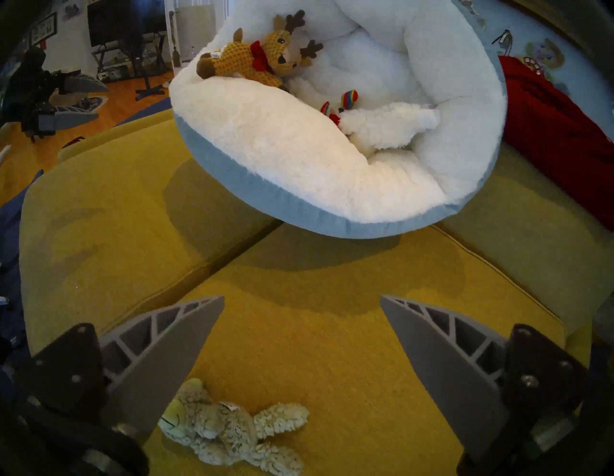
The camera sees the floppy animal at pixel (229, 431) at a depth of 7.4 inches.
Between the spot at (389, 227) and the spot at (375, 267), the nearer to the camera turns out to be the spot at (389, 227).
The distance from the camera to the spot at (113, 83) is 119.9 inches.
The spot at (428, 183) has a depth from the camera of 11.1 inches.
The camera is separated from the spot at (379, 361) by 10.6 inches.
